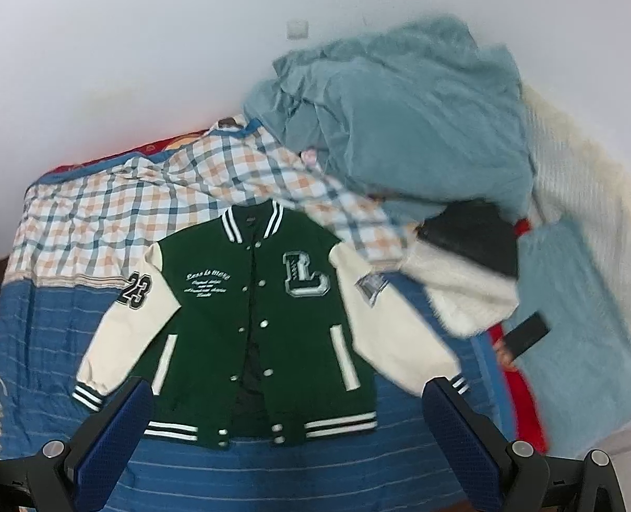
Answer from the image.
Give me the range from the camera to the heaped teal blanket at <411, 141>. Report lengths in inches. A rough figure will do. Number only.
31
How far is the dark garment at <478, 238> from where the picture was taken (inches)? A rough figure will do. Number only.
31
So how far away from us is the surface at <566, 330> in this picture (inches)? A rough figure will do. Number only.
26
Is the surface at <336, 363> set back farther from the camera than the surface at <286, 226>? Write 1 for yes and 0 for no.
0
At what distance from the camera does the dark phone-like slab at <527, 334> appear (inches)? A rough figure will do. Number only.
27
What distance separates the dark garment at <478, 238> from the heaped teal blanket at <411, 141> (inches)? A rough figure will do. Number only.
12
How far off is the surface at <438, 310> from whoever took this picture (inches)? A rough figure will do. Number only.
30
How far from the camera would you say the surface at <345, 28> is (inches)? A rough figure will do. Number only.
38
